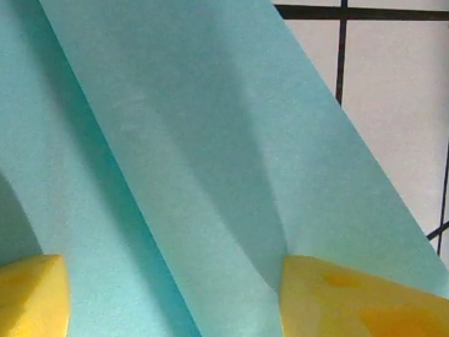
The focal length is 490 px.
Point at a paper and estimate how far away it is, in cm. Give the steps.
Location: (246, 167)
Endpoints: (120, 168), (301, 50)
Size in pixels = sqrt((301 - 120)**2 + (168 - 50)**2) = 216 px
Real size ~ 4.2 cm
Distance = focal length * real size / size in pixels = 490 * 4.2 / 216 = 9.5 cm
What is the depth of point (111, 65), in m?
0.089
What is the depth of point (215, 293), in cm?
10.0
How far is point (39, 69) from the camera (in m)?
0.087
